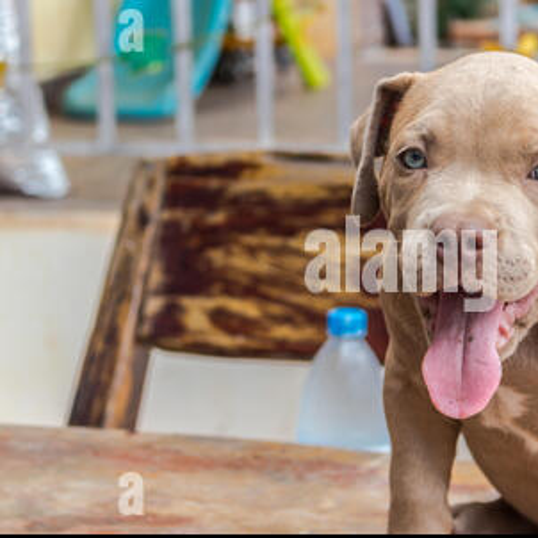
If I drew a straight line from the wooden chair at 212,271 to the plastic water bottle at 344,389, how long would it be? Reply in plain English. The Euclidean distance from the wooden chair at 212,271 to the plastic water bottle at 344,389 measures 21 centimetres.
